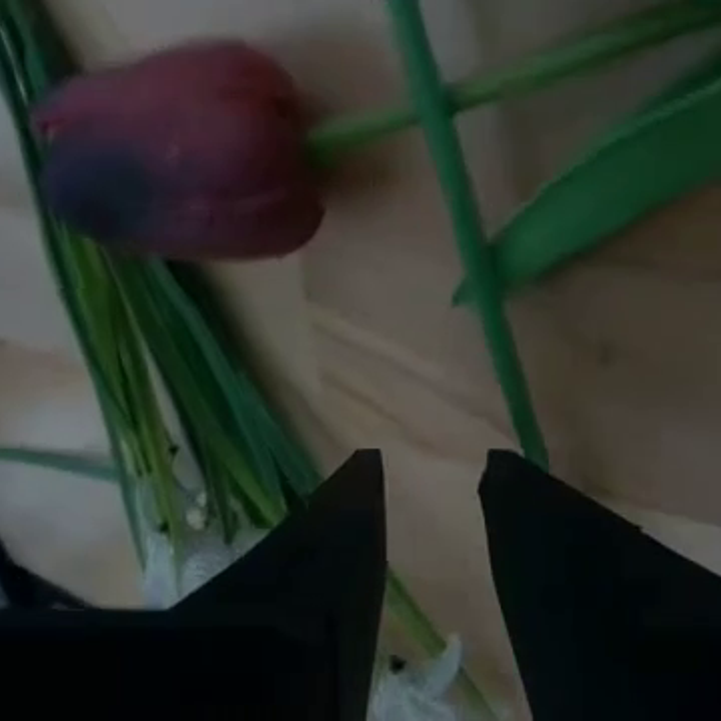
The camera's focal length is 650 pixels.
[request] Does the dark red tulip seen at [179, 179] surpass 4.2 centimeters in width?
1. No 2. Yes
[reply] 1
